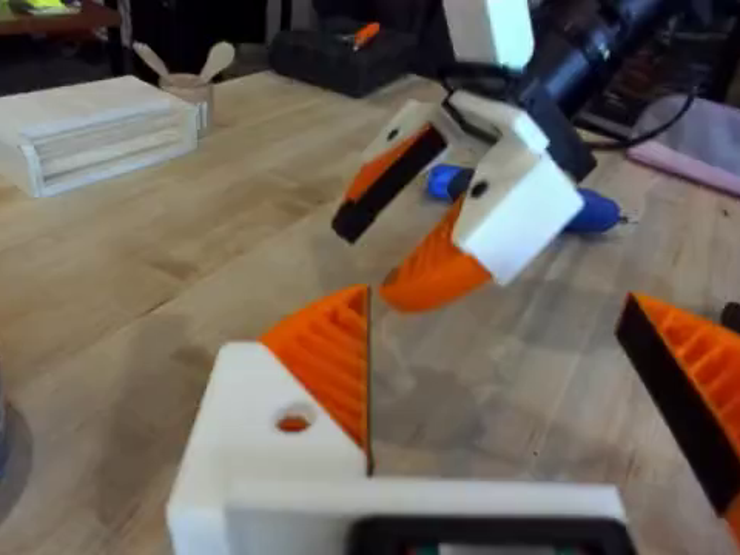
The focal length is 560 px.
Q: Determine whether point <739, 174> is positioned at a distance of less than 50in from the camera. (yes/no)
A: yes
Q: What's the camera's distance to the holder seen at <188, 96>?
A: 26in
Q: Guess how far the wooden box seen at <76, 131> is from the lens.
A: 21in
Q: What's the z-distance of point <426, 307> from the camera?
A: 12in
Q: Please tell me the depth of point <688, 526> as seen from the camera.
A: 13in
Q: How much larger is the depth of point <289, 108> than that of point <10, 457>?
A: 20in
